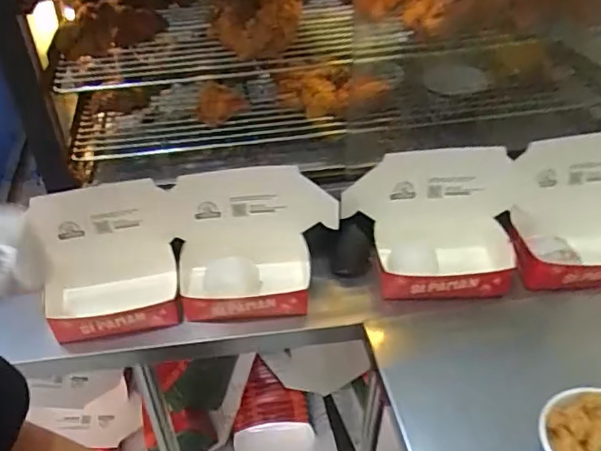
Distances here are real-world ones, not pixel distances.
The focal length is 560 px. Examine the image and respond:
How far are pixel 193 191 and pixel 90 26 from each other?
1.039 feet

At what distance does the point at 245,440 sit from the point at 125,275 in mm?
570

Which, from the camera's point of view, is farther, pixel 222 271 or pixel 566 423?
pixel 222 271

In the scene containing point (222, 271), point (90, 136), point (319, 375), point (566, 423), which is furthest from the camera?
point (319, 375)

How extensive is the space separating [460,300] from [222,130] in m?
0.437

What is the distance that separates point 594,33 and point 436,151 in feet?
0.885

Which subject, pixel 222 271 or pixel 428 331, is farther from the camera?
pixel 222 271

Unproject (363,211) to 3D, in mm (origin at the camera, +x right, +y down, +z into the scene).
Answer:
(91, -20, 847)

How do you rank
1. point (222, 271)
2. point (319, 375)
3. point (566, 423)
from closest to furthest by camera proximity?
point (566, 423) → point (222, 271) → point (319, 375)

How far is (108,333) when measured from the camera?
76.7cm

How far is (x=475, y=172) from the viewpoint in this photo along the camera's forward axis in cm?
82.0

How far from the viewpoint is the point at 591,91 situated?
935mm

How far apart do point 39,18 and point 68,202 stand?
502 mm

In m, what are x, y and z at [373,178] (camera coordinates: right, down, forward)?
(0.102, -0.067, 0.813)

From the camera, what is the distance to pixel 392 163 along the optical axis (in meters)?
0.802

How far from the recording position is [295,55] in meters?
0.809

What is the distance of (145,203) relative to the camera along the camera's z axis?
79.0cm

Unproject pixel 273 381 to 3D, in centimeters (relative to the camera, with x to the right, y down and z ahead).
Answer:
(-6.3, 35.4, 126.5)

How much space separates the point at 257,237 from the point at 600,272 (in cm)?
47.4

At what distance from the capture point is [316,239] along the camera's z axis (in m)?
0.845

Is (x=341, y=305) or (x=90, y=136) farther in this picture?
(x=90, y=136)

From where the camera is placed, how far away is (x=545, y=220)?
87.7cm

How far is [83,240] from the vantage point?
807 millimetres
